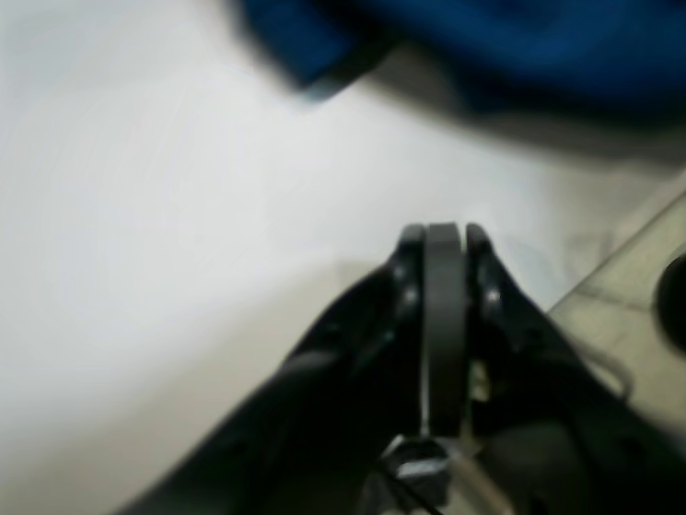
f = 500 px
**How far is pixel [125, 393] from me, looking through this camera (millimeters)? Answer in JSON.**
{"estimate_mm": 139}

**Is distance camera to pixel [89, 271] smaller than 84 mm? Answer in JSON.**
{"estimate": false}

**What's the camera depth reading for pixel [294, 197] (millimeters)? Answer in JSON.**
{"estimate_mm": 140}

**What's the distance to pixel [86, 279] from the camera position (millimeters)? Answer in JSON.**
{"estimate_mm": 141}

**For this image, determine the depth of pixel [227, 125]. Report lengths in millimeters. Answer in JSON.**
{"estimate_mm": 141}

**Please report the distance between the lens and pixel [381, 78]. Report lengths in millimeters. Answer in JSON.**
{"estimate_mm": 140}

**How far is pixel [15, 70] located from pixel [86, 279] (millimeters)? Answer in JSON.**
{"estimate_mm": 54}

